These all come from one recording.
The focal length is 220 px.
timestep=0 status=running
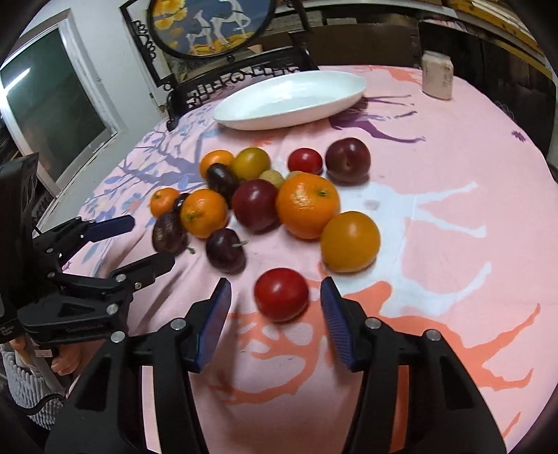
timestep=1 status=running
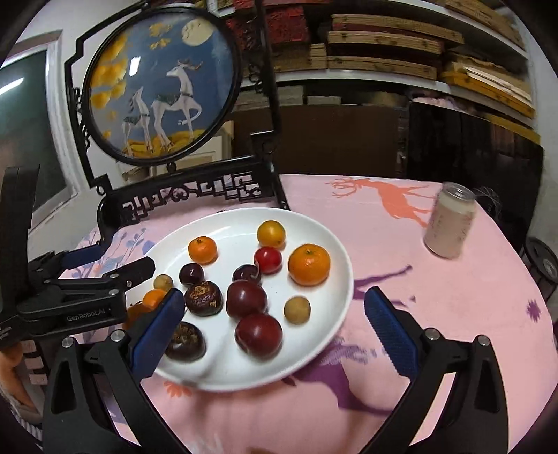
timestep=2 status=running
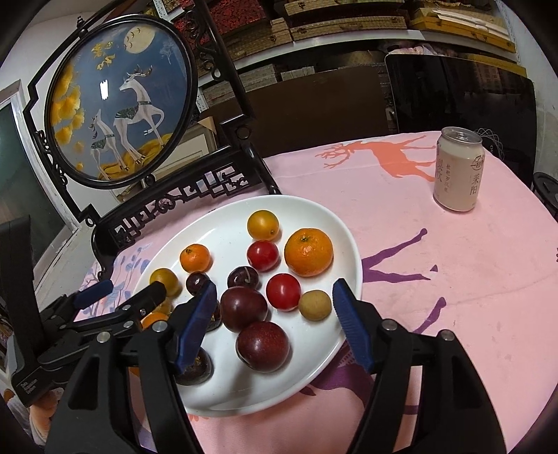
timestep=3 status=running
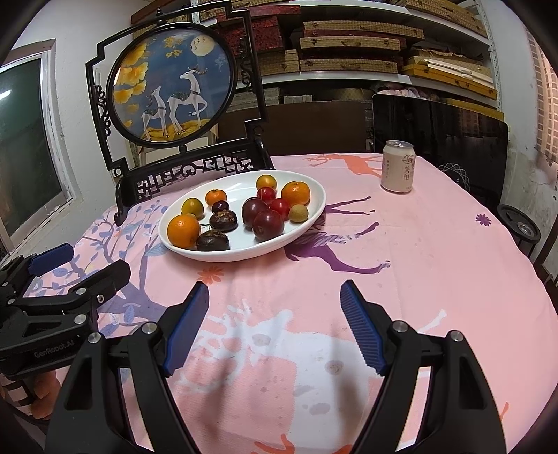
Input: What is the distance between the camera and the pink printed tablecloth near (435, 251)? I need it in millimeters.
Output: 212 mm
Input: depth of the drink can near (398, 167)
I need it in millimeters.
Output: 325 mm
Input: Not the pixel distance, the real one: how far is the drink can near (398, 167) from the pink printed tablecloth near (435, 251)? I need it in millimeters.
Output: 178 mm
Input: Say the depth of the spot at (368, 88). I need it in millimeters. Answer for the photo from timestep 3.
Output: 957 mm
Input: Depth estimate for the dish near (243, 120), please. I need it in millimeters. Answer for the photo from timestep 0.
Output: 238 mm
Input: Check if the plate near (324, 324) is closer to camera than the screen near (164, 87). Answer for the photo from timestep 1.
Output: Yes
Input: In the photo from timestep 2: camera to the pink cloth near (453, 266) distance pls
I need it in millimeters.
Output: 149 mm
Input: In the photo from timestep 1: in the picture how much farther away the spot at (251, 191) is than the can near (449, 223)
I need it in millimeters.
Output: 189 mm
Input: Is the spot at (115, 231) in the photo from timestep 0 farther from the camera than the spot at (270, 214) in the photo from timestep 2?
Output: No
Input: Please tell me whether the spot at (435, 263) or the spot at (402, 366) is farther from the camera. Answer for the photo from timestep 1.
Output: The spot at (435, 263)
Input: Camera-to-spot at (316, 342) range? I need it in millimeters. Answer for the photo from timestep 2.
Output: 140 mm
